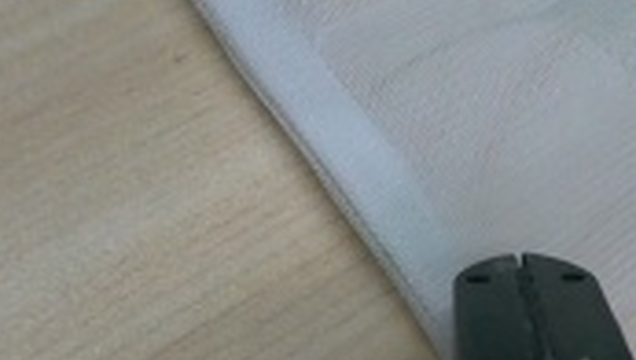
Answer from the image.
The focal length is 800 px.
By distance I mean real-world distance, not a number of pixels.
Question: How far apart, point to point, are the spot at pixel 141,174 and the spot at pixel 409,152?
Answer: It comes to 1.5 in.

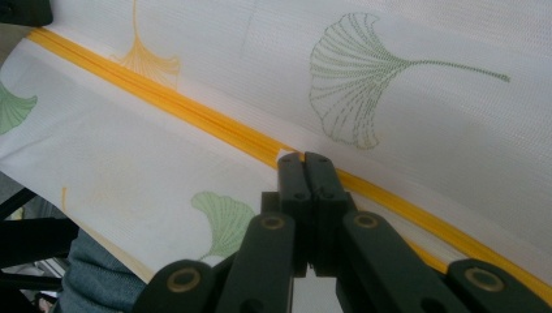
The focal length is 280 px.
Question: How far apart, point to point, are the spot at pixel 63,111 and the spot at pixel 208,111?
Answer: It comes to 4.1 in.

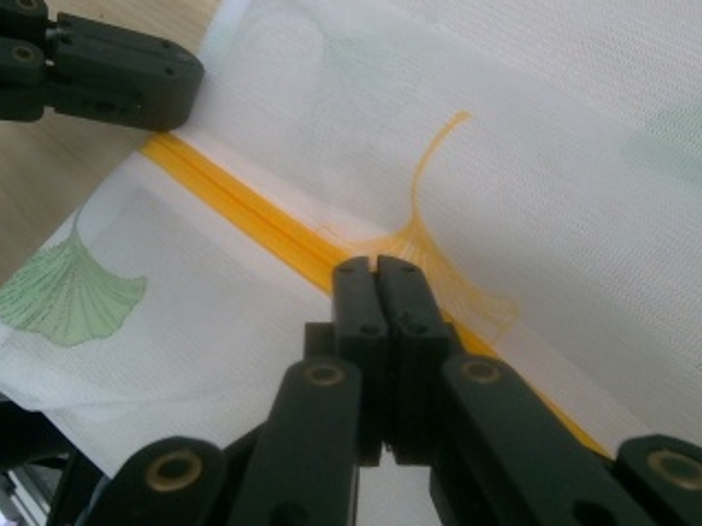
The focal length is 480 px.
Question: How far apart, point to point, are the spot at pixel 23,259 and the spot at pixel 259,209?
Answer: It comes to 4.5 in.

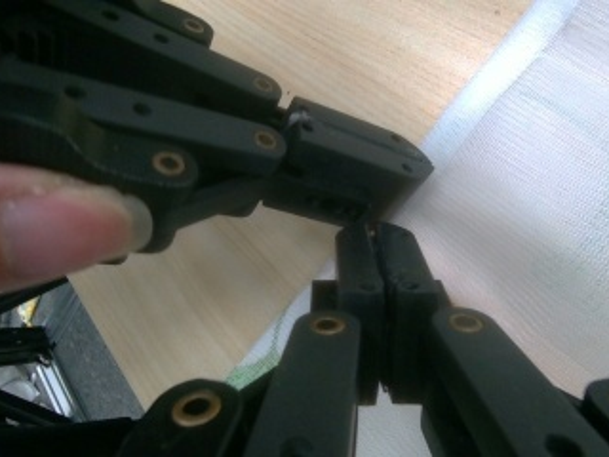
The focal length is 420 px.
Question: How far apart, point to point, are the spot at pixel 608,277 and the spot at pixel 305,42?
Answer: It comes to 4.8 in.

